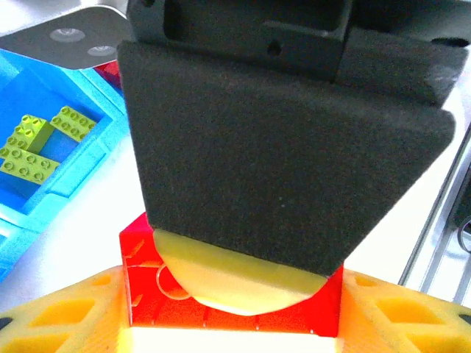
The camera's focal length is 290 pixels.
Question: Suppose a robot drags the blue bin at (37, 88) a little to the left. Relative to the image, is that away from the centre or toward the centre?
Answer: Away from the centre

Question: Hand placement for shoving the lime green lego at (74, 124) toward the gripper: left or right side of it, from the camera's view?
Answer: Left

